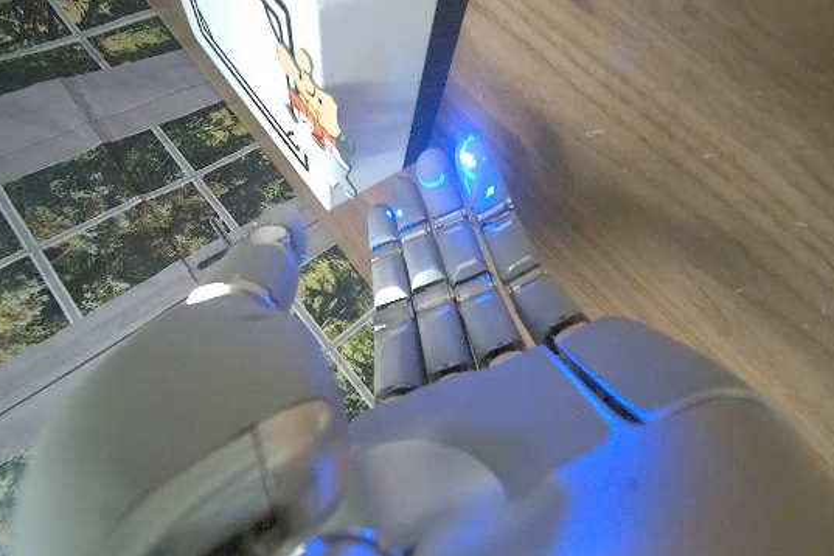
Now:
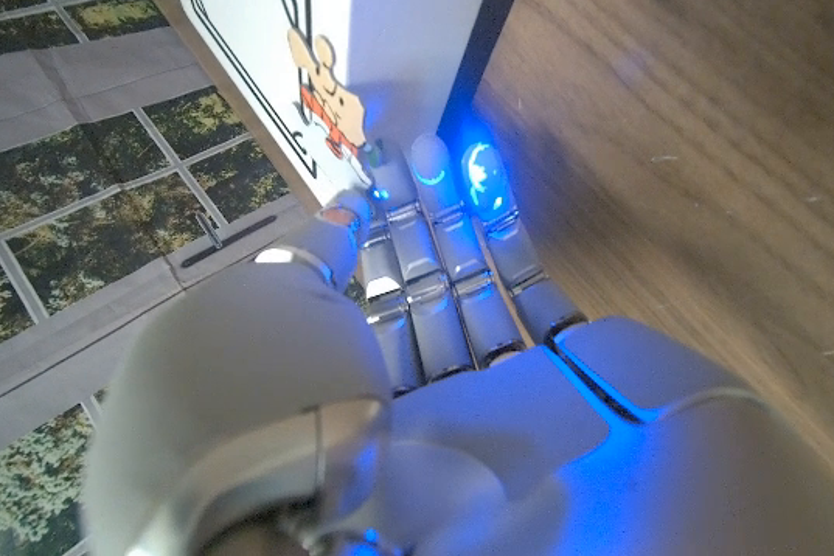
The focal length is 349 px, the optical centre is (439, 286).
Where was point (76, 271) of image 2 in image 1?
[105, 275]
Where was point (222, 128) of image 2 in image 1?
[232, 139]
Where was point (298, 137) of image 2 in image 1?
[292, 136]
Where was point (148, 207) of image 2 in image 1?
[167, 215]
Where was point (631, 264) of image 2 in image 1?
[582, 230]
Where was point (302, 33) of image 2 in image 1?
[286, 46]
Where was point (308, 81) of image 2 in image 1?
[294, 86]
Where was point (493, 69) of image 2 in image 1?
[456, 66]
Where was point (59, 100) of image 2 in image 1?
[85, 122]
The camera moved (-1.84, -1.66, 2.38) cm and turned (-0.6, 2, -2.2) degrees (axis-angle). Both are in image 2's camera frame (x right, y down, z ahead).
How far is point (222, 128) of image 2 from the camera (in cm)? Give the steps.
Same point in image 1: (232, 139)
Lens distortion: small, but non-square pixels can throw off triangulation
Estimated depth: about 52.3 cm
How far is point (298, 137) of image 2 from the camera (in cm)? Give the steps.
Same point in image 1: (292, 136)
Lens distortion: small, but non-square pixels can throw off triangulation
Estimated depth: about 16.6 cm
